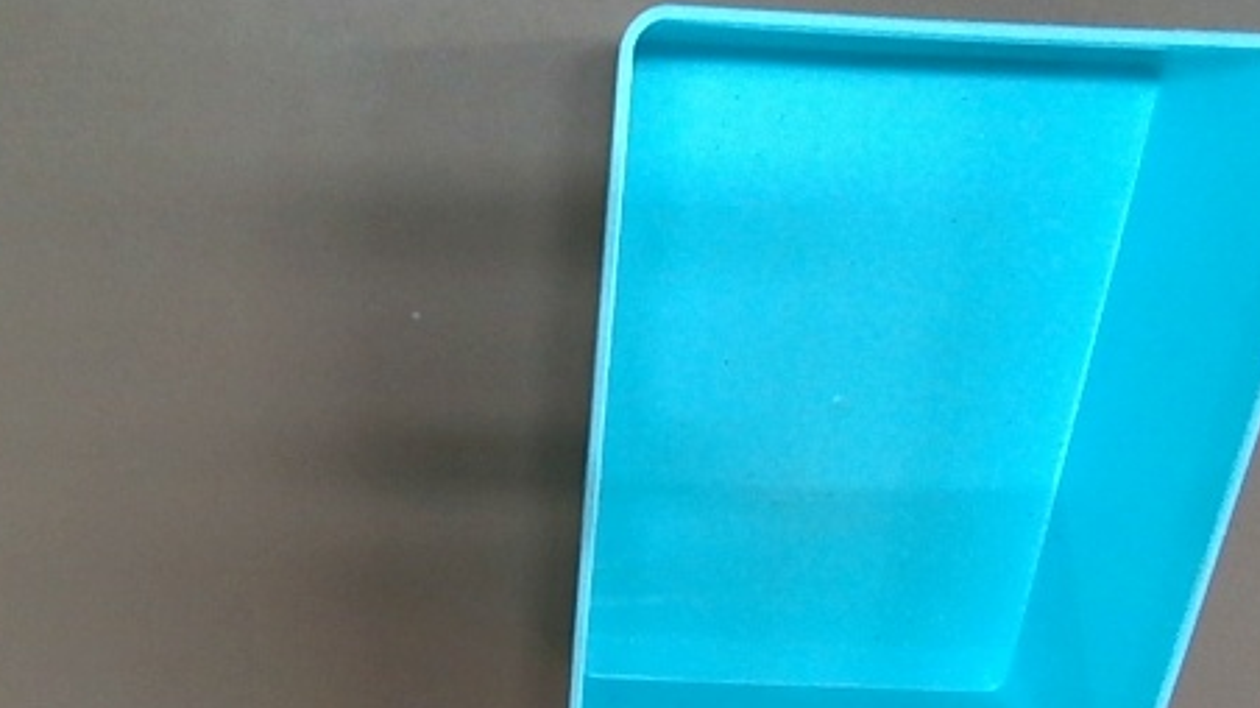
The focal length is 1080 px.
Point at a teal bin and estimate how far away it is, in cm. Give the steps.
Location: (1219, 358)
Opposite edges: (593, 406), (1252, 454)
Apparent size = sqrt((1252 - 593)^2 + (454 - 406)^2) = 661 px
Real size: about 25.1 cm
Distance from the camera = focal length * real size / apparent size = 1080 * 25.1 / 661 = 41.0 cm
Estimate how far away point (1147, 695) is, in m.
0.437
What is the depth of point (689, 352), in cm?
47.7
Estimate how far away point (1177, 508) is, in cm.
41.9
